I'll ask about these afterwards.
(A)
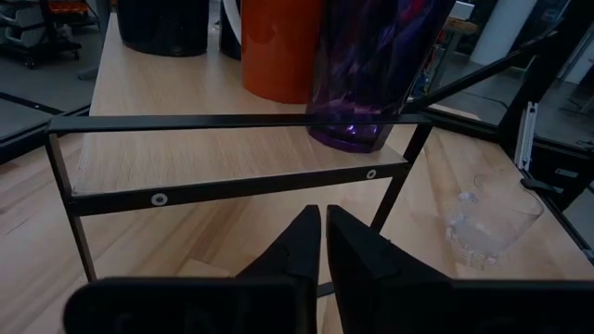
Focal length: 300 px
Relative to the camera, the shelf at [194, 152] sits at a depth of 0.173 m.
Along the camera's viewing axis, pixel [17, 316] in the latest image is 0.213 m out.
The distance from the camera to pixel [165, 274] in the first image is 0.272 m.
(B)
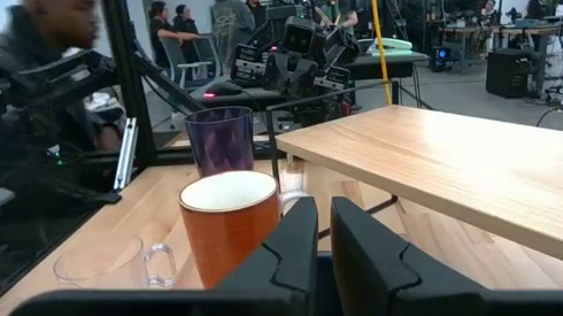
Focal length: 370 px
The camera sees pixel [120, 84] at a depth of 0.759 m.
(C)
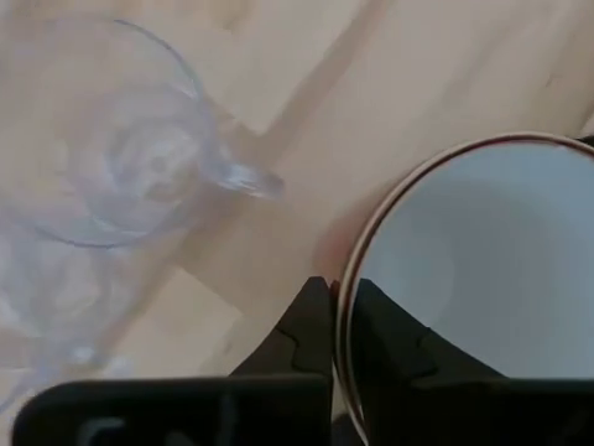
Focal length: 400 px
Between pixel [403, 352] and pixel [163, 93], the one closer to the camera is pixel [403, 352].
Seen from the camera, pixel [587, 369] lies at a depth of 0.120 m.
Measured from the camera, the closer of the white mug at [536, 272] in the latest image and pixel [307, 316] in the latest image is pixel [307, 316] in the latest image.
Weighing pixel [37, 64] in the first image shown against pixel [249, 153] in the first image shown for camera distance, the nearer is pixel [249, 153] in the first image shown.
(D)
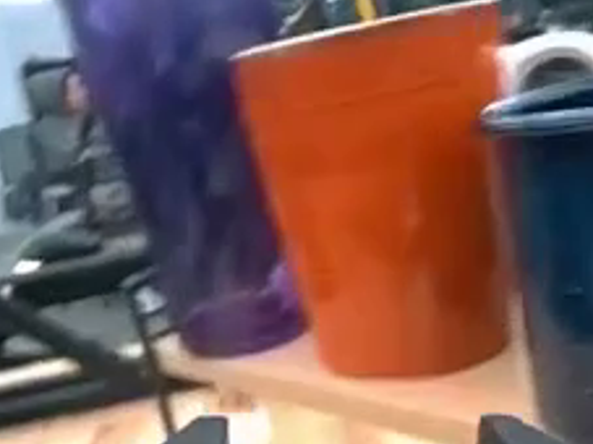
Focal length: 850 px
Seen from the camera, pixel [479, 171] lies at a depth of 0.288 m.
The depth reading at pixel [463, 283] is 0.292 m.
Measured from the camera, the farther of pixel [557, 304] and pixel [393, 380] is pixel [393, 380].
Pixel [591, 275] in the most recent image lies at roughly 0.198 m from the camera.
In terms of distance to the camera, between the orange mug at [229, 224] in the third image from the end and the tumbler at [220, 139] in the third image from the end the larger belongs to the tumbler.
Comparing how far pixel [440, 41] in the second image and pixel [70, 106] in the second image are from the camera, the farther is pixel [440, 41] in the second image.
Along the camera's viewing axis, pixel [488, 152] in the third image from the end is 0.311 m out.
